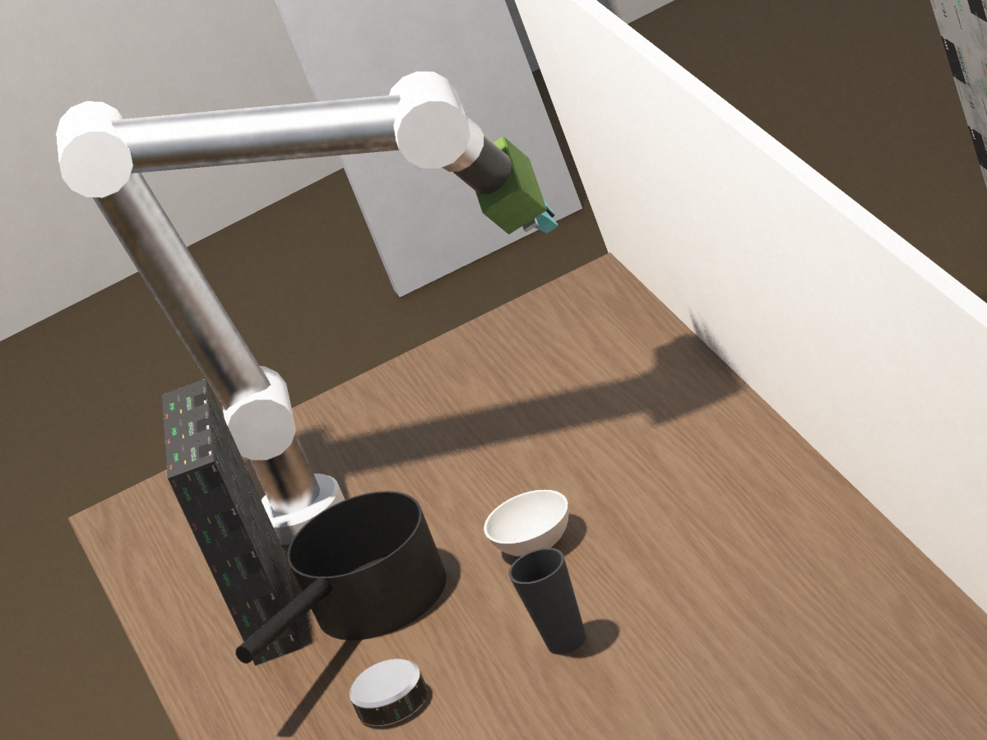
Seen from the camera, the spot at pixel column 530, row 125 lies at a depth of 5.87 m.
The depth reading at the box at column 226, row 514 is 3.72 m.
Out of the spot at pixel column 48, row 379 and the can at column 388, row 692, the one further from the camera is the spot at pixel column 48, row 379.
